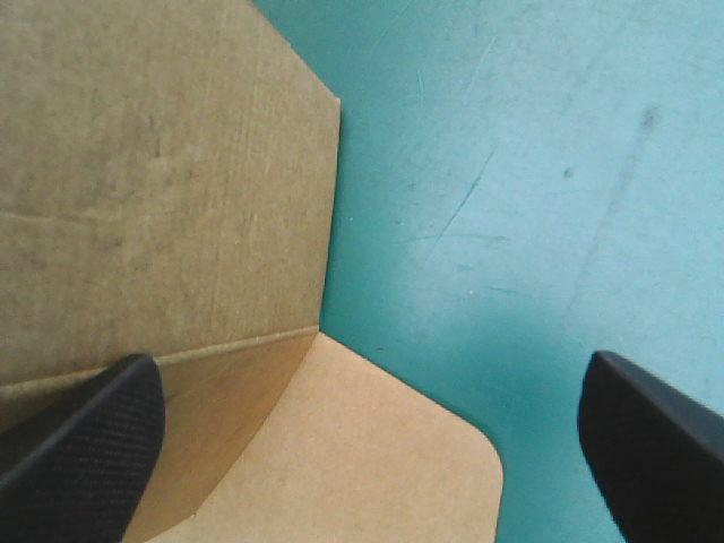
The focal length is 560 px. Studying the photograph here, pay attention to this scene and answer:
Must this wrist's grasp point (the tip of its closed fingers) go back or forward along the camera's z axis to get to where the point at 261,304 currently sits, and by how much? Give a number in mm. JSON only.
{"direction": "forward", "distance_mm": 60}

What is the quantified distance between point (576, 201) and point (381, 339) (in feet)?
0.325

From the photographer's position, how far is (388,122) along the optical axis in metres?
0.253

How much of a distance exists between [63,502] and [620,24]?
0.827 ft

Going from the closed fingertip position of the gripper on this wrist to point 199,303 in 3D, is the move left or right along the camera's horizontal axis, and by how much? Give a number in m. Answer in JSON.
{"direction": "left", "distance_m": 0.043}

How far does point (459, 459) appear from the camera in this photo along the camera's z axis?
0.227 m

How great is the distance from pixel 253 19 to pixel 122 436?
0.114 m

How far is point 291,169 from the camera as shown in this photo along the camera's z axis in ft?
0.648

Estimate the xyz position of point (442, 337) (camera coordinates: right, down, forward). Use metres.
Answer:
(0.034, 0.039, 0.235)

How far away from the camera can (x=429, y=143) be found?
24.7cm

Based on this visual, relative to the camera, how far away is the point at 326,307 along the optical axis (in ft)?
0.813

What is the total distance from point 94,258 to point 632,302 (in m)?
0.195

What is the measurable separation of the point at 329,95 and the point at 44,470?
0.600 ft

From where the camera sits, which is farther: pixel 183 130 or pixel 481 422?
pixel 481 422

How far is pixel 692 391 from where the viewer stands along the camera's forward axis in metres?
0.212

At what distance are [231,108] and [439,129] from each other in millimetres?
120

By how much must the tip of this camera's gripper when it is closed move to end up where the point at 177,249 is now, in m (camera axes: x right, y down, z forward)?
(-0.045, -0.031, 0.010)

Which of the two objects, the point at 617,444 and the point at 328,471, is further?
the point at 328,471

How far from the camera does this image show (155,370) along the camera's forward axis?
118 mm

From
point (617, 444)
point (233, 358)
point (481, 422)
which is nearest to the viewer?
point (617, 444)

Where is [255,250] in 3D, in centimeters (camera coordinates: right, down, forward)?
(-3.3, 0.2, 17.4)

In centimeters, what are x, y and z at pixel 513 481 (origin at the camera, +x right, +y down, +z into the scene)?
(6.0, 9.3, 22.2)

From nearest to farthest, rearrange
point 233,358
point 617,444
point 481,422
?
1. point 617,444
2. point 233,358
3. point 481,422

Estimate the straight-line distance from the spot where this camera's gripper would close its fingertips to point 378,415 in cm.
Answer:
12.1

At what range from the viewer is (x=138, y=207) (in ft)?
0.386

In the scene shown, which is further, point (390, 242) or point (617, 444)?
point (390, 242)

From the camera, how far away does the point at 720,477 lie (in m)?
0.078
